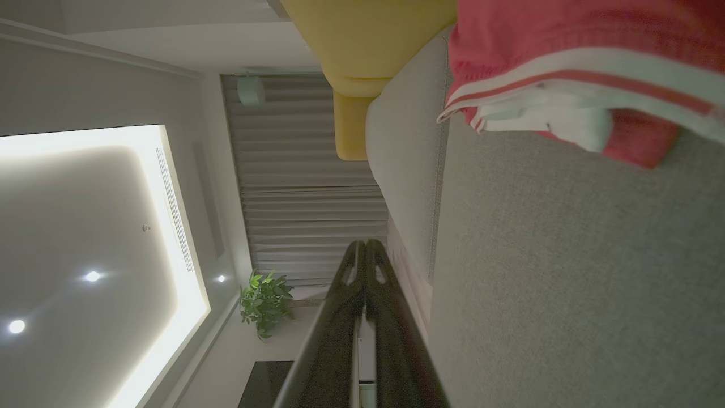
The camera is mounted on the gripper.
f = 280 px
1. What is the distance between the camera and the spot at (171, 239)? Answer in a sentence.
Along the camera's viewing axis, the spot at (171, 239) is 3.08 m out.
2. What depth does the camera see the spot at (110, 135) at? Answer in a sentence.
The spot at (110, 135) is at a depth of 2.24 m.
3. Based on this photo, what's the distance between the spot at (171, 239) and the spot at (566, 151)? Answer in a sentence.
The vector from the spot at (171, 239) to the spot at (566, 151) has a length of 3.69 m.
